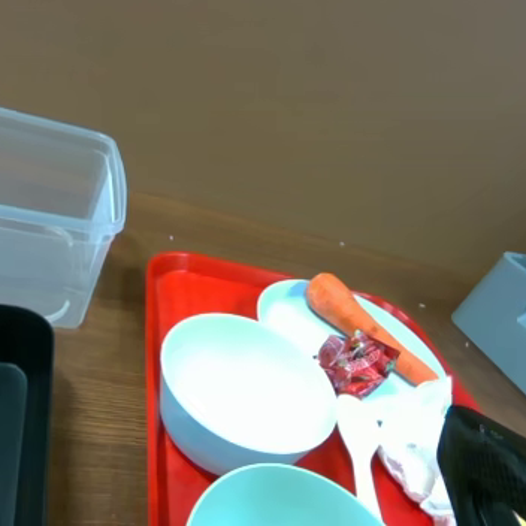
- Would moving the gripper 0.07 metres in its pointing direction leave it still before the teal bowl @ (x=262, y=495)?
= Yes
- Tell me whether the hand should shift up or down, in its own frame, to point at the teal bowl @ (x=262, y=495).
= down
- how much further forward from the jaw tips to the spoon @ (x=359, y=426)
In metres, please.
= 0.178
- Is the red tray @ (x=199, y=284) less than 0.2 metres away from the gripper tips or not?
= No
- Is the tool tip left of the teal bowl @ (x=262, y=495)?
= Yes
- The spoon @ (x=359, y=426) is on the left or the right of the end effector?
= right
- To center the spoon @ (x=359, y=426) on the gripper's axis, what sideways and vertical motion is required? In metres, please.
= right 0.104 / down 0.178
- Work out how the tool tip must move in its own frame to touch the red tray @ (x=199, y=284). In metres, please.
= left 0.009 / down 0.159 / forward 0.343
